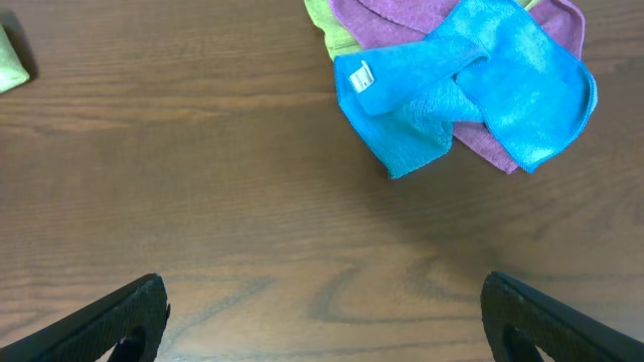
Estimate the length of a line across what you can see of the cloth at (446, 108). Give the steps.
Real span ≈ 24.7 cm
Endpoints: (368, 144), (568, 53)
Span in pixels = √((568 - 368)² + (144 - 53)²) = 220 px
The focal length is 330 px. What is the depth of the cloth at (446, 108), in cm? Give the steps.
Depth = focal length · real span / span in pixels = 330 · 24.7 / 220 = 37.0 cm
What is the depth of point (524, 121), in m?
0.342
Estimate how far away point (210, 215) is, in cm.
32.0
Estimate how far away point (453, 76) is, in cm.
34.2
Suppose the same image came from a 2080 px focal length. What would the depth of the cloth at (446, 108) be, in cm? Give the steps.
Depth = focal length · real span / span in pixels = 2080 · 24.7 / 220 = 233.5 cm
